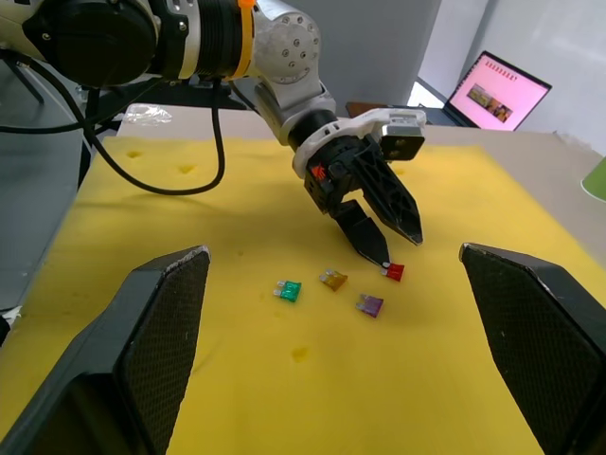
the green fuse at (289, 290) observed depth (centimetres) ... 28.6
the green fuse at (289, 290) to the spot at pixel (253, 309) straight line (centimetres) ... 3.2
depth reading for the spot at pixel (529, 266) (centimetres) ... 7.5
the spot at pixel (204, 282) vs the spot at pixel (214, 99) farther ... spot at pixel (214, 99)
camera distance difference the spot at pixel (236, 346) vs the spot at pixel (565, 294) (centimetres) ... 17.8
